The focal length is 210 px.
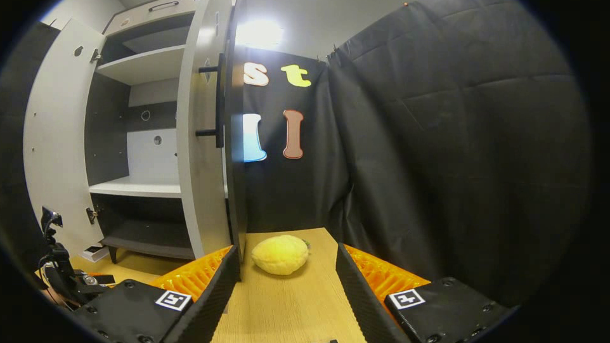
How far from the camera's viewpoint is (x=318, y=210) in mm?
1162

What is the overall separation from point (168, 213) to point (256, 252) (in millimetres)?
436

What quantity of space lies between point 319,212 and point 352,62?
1036mm

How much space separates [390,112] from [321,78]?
0.628m

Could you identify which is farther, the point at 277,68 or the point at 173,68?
the point at 277,68

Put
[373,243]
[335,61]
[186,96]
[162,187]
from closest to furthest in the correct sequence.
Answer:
[186,96] < [162,187] < [373,243] < [335,61]

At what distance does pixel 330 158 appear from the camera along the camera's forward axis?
119.3 cm

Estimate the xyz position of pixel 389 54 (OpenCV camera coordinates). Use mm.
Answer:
(430, -637, 765)

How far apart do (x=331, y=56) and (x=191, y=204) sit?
140.8 centimetres

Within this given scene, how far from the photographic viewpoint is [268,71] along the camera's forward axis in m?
1.036

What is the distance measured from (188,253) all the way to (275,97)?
3.104 feet

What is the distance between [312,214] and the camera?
3.790 feet

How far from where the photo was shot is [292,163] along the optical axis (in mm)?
1085

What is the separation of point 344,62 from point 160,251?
1.409m

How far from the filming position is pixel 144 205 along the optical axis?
645 mm

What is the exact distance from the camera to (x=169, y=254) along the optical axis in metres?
0.428

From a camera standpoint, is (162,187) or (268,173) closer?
(162,187)

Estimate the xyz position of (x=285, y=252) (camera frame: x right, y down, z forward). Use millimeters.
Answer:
(-54, 283, 570)

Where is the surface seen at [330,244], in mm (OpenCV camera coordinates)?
(114, 352, 803)

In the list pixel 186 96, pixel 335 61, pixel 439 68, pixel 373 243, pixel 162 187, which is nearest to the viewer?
pixel 186 96

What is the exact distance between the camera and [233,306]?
39.8cm

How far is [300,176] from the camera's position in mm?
1116

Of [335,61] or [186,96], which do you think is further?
[335,61]
